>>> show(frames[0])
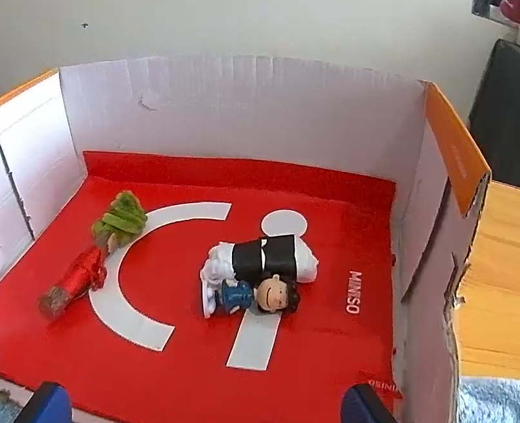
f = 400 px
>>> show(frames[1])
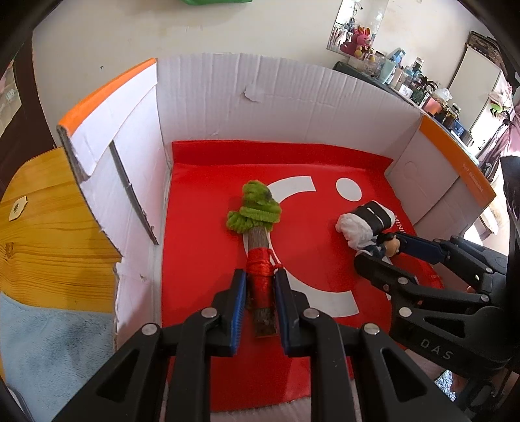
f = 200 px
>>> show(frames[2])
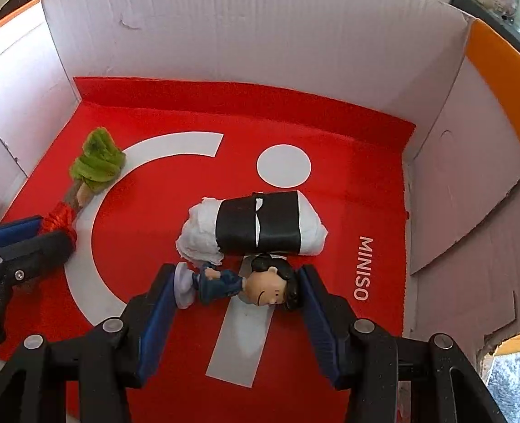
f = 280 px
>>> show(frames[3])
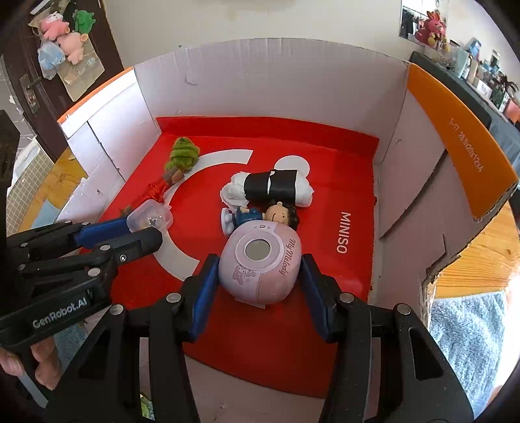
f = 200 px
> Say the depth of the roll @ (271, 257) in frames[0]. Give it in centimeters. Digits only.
23
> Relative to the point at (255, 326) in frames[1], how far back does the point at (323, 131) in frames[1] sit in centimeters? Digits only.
8
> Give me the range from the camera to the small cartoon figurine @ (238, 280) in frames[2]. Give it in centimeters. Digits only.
11
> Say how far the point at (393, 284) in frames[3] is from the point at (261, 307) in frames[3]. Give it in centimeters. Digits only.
8
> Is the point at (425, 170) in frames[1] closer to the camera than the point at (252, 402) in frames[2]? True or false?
False
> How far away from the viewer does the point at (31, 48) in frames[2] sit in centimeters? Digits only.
13
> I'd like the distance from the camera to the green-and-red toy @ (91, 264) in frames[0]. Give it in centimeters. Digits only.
23
